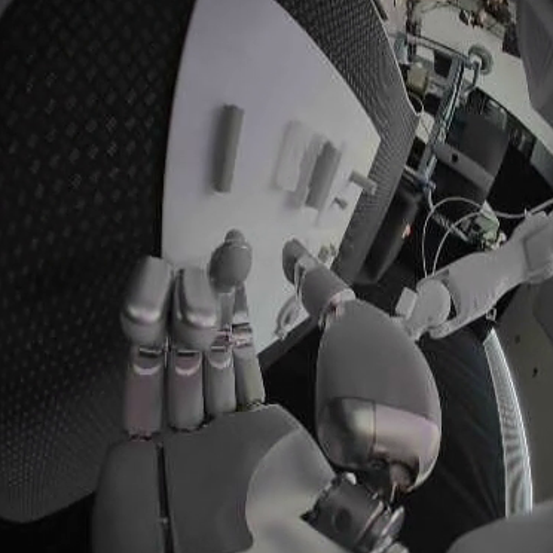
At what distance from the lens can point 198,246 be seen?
0.17m

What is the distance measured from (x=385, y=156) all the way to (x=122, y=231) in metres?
0.52

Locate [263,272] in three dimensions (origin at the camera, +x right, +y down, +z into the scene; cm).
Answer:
(-1.6, -0.4, 25.9)

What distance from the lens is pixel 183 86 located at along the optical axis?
95mm

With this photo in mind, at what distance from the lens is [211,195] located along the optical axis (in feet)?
0.50

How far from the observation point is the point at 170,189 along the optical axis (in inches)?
4.87

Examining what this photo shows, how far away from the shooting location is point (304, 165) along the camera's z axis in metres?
0.21

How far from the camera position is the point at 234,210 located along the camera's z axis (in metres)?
0.18

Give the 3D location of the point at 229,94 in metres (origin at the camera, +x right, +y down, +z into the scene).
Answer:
(-0.032, -0.105, 0.119)

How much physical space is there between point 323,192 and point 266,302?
0.517 ft

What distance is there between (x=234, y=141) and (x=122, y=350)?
0.17 meters

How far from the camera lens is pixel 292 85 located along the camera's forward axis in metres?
0.15

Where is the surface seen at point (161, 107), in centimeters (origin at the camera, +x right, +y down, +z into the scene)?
(-6.9, -8.4, 9.4)

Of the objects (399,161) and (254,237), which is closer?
(254,237)

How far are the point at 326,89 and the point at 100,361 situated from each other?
31.2 cm

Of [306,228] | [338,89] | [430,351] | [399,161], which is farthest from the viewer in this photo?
[430,351]

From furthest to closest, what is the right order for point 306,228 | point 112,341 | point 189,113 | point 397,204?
point 397,204 → point 306,228 → point 112,341 → point 189,113

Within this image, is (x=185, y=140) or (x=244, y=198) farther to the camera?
(x=244, y=198)

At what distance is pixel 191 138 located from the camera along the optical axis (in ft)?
0.39

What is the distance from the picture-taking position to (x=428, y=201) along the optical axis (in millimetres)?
867

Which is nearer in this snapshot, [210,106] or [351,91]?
[210,106]

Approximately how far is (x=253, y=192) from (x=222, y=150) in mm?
58

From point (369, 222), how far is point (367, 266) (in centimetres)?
99.9
